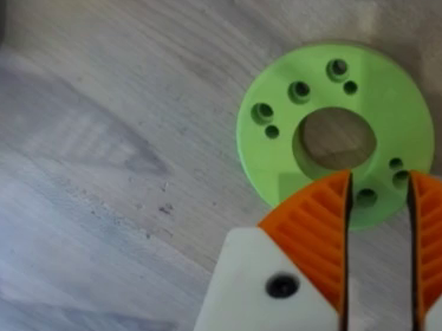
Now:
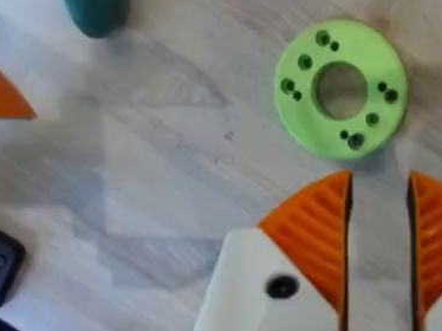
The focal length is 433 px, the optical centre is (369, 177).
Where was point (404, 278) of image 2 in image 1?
out of view
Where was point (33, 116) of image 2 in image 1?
out of view
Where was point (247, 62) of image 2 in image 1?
[195, 121]
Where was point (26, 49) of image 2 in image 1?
out of view
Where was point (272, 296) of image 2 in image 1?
on the gripper
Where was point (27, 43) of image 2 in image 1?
out of view
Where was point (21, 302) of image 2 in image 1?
out of view
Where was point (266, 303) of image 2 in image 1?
on the gripper
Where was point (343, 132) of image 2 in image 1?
hidden
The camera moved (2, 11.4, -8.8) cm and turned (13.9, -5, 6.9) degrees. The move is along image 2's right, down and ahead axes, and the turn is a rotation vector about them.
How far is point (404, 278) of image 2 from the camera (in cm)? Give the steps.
Same point in image 1: out of view, so can't triangulate
Depth by eye ≈ 32.4 cm
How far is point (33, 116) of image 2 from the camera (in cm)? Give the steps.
Same point in image 1: out of view, so can't triangulate
Depth by eye ≈ 31.9 cm
